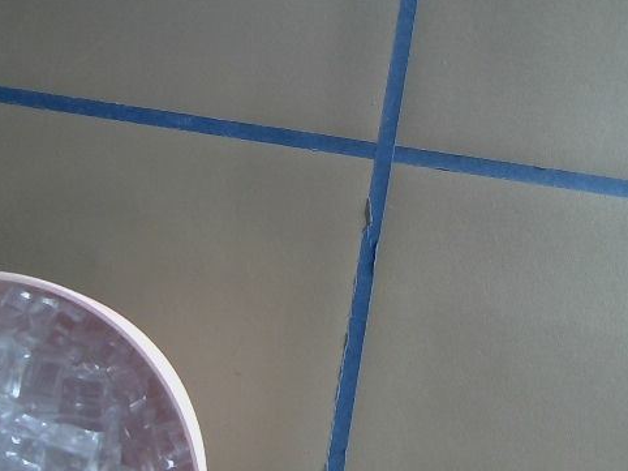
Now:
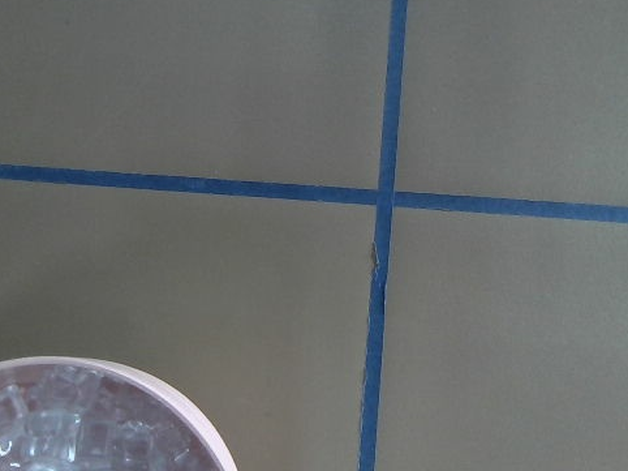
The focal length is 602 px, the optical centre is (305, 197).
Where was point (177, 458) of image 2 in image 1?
[133, 406]
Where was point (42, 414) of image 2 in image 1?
out of view
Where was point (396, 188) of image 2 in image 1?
[397, 143]
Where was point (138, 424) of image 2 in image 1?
[94, 367]
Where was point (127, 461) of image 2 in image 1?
[77, 405]
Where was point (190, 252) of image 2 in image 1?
[170, 193]
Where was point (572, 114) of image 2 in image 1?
[591, 79]
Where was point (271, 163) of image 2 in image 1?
[266, 105]
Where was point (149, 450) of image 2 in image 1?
[102, 395]
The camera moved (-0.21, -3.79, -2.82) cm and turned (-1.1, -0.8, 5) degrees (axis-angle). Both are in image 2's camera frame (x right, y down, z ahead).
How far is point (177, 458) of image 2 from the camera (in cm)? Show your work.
In image 1: (133, 406)
Lens distortion: small
Without the rotation = (133, 406) rotated by (1.1, 0.8, -5) degrees = (161, 406)
Parallax in y = 406 − 458 = -52 px
Pixels from centre = 406 − 197 = 209 px
Depth = (focal length × move down − pixels from centre × move ahead) / parallax = (602 × (-3.79) − 209 × (-2.82)) / (-52) = (-2281.58 − (-589.38)) / (-52) = -1692.2 / (-52) = 32.5 cm
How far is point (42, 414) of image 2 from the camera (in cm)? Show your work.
In image 1: out of view, so can't triangulate
Depth by eye ≈ 32.6 cm
